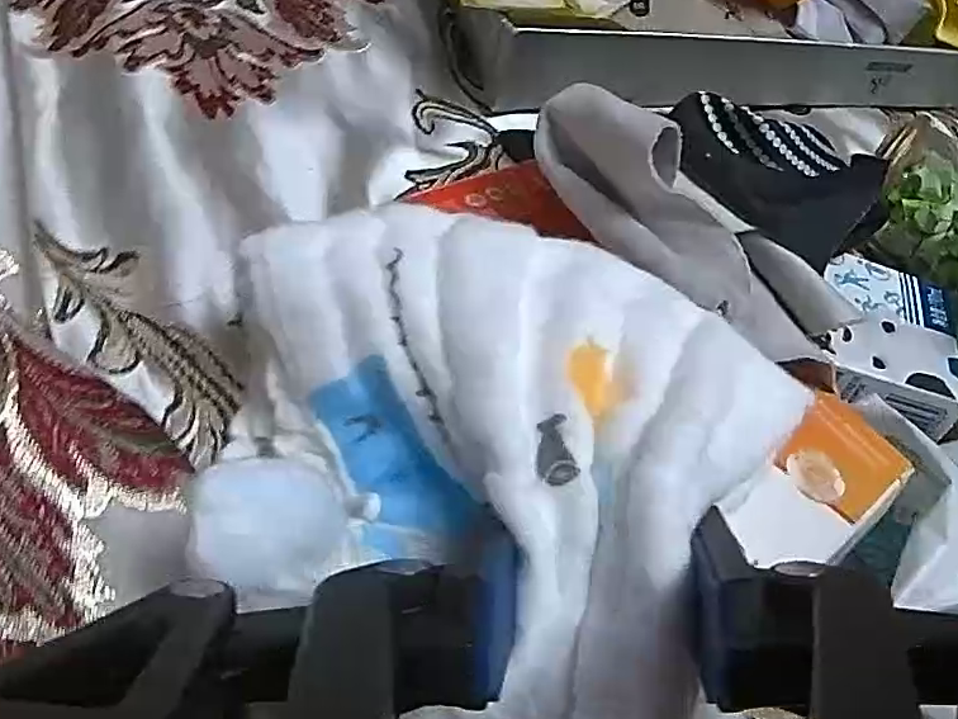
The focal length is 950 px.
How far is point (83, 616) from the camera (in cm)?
13.3
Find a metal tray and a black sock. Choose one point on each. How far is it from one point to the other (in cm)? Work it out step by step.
Metal tray: pixel (782, 77), depth ≈ 36.3 cm
Black sock: pixel (769, 166), depth ≈ 23.1 cm
Offset across the image ≈ 6.2 cm
Depth offset = 36.3 - 23.1 = 13.2 cm
Straight-line distance = sqrt(offset across the image^2 + depth offset^2) = sqrt(6.2^2 + 13.2^2) = 14.6 cm
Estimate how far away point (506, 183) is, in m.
0.235
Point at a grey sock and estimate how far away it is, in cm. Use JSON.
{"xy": [630, 192], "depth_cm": 20.4}
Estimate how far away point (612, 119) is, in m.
0.202
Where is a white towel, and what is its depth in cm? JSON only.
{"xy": [540, 369], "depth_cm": 15.6}
